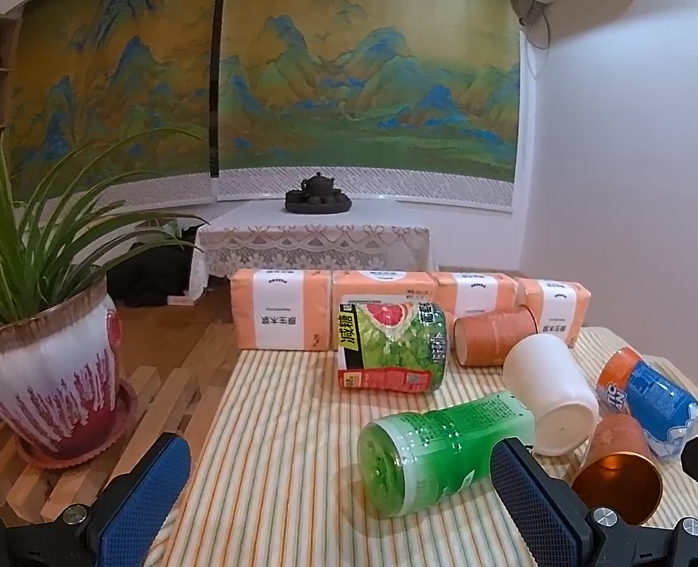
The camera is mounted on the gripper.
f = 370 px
spatial distance the surface at (315, 141) to the surface at (335, 126) = 0.12 metres
the surface at (206, 77) / the surface at (292, 87) distance = 0.43 metres
the surface at (315, 87) camera distance = 1.56 metres
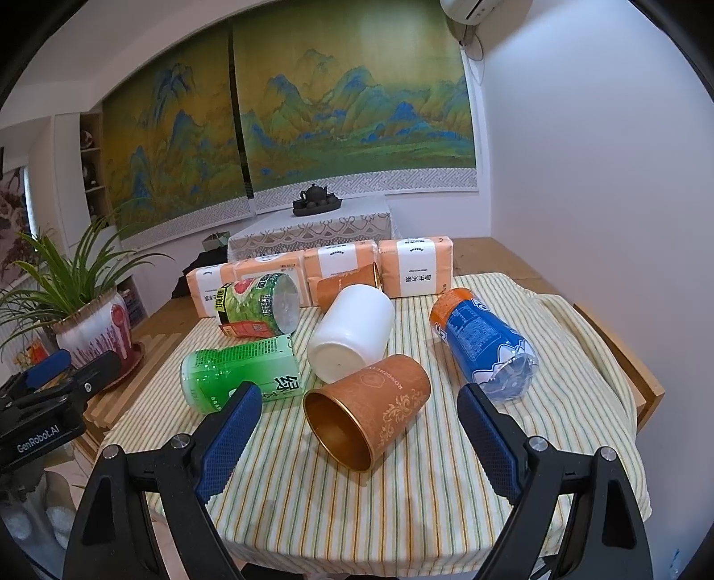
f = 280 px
spatial distance the surface at (415, 167) to the surface at (410, 223) = 0.38 metres
the surface at (299, 257) / the surface at (369, 235) distance = 0.70 metres
the surface at (415, 167) camera distance = 1.55 metres
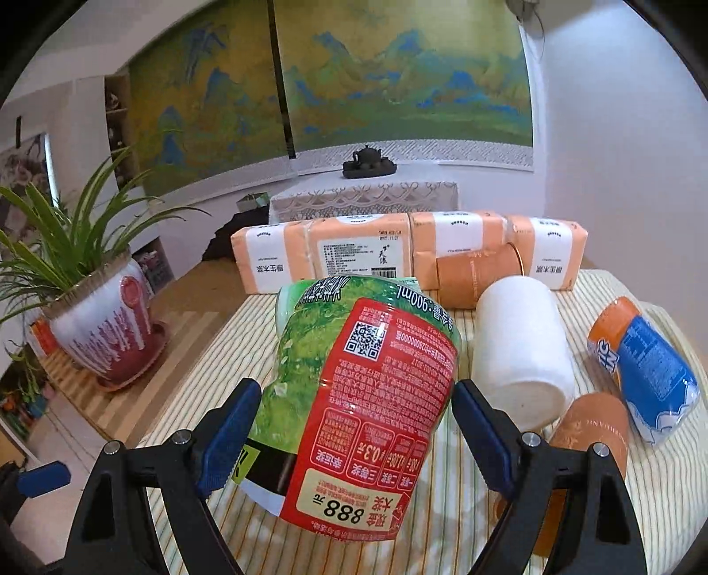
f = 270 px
spatial distance the surface at (416, 429) to the surface at (169, 413) = 0.23 metres
the surface at (536, 133) / the surface at (533, 436) distance = 1.85 metres
the surface at (422, 128) camera distance = 1.30 metres
